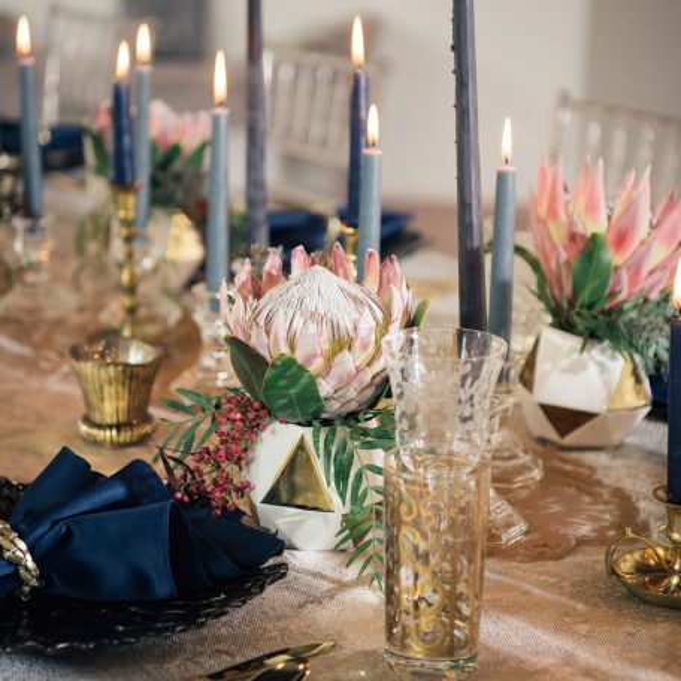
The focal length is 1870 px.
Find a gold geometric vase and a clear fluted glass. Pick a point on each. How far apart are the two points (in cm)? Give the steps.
Gold geometric vase: at (581, 392), depth ≈ 132.5 cm
Clear fluted glass: at (436, 496), depth ≈ 103.4 cm
Offset in the image plane ≈ 12.8 cm
Depth offset = 132.5 - 103.4 = 29.1 cm
Distance = √(offset in the image plane² + depth offset²) = √(12.8² + 29.1²) = 31.8 cm
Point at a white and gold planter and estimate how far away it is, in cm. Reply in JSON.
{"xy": [296, 487], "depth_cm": 116.2}
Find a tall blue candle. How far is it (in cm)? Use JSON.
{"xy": [218, 184], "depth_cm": 140.3}
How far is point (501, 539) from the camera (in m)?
1.207
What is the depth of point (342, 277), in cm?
118.5
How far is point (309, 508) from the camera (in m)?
1.165
